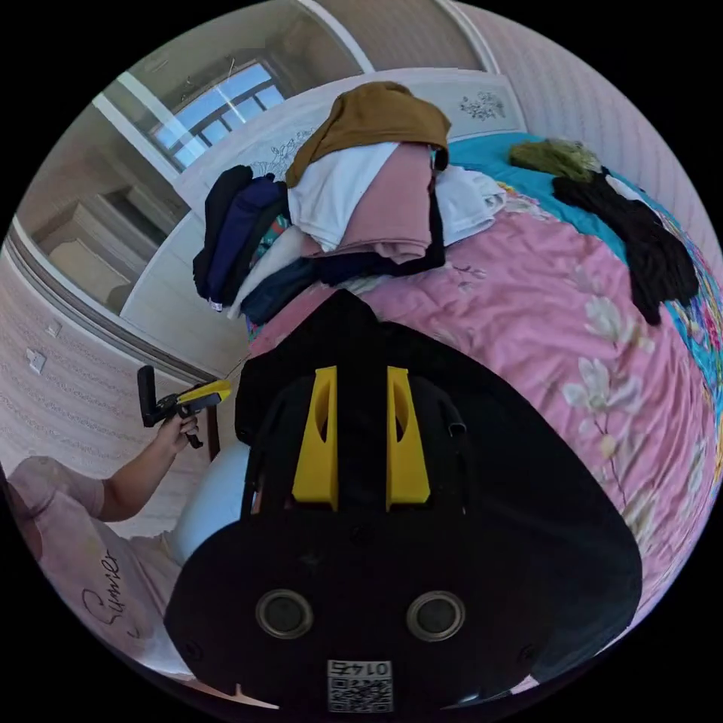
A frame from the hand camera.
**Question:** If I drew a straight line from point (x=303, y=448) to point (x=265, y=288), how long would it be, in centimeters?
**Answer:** 49.2 centimeters.

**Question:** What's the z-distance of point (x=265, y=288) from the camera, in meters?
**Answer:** 0.455 meters.

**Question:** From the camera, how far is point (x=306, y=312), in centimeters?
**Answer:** 43.6 centimeters.

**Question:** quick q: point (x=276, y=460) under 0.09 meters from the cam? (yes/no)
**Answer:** Yes.

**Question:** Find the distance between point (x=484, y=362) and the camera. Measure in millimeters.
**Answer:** 248 millimeters.

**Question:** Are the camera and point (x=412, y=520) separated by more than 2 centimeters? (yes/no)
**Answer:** Yes.

